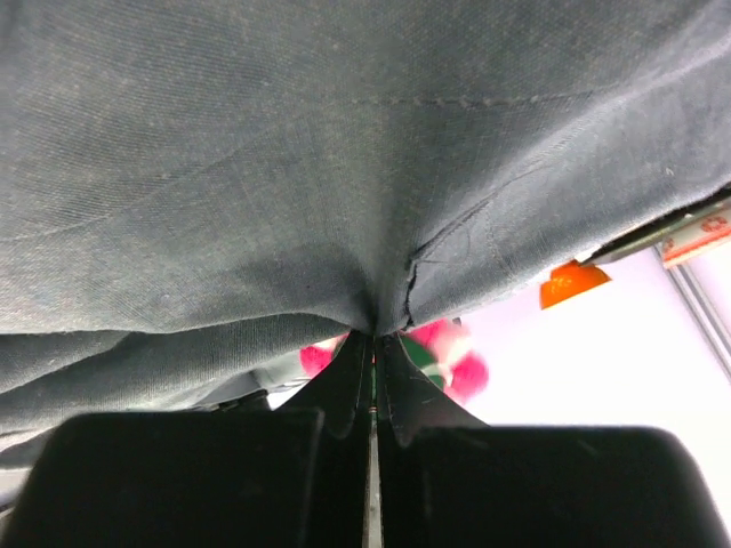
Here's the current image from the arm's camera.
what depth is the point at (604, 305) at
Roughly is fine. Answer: 86 cm
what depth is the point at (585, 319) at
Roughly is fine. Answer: 86 cm
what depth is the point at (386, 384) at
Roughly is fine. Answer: 9 cm
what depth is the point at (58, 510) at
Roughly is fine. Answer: 3 cm
